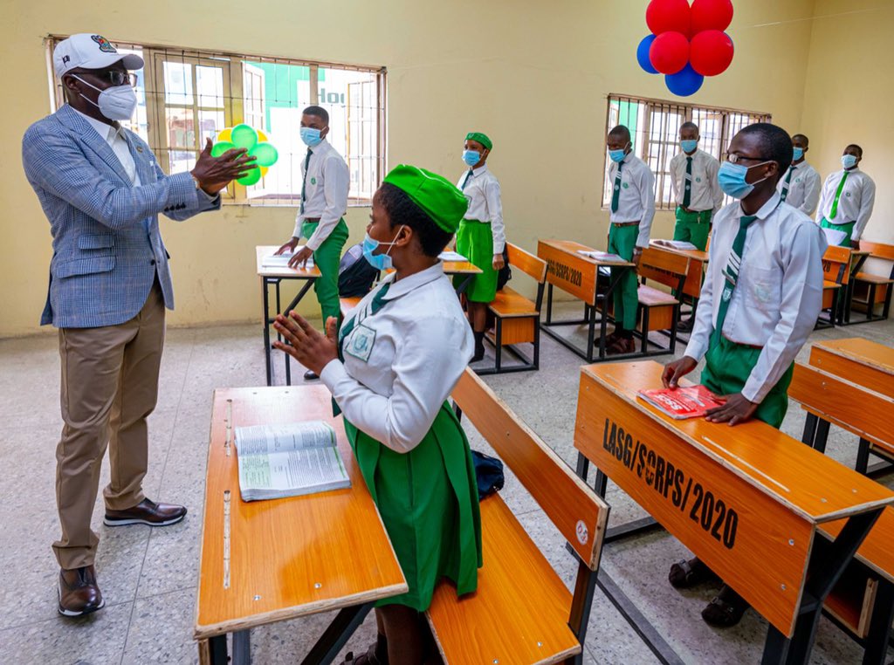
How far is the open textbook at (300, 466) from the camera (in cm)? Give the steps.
Edge pixels: (238, 465), (341, 455)
Real size ≈ 24.7 cm
Size in the image = √((341 − 238)² + (465 − 455)²) = 103 px
Focal length ≈ 600 px
Depth = focal length × real size ÷ size in the image = 600 × 24.7 ÷ 103 = 143.9 cm
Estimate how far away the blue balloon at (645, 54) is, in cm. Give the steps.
Edge pixels: (647, 34), (651, 74)
Real size ≈ 32.7 cm
Size in the image = √((651 − 647)² + (74 − 34)²) = 40 px
Depth = focal length × real size ÷ size in the image = 600 × 32.7 ÷ 40 = 490.5 cm
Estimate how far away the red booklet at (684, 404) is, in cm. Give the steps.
Edge pixels: (637, 395), (721, 403)
Real size ≈ 27.7 cm
Size in the image = √((721 − 637)² + (403 − 395)²) = 84 px
Depth = focal length × real size ÷ size in the image = 600 × 27.7 ÷ 84 = 197.9 cm
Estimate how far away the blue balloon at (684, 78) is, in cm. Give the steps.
Edge pixels: (668, 90), (700, 74)
Real size ≈ 28.9 cm
Size in the image = √((700 − 668)² + (90 − 74)²) = 36 px
Depth = focal length × real size ÷ size in the image = 600 × 28.9 ÷ 36 = 481.7 cm
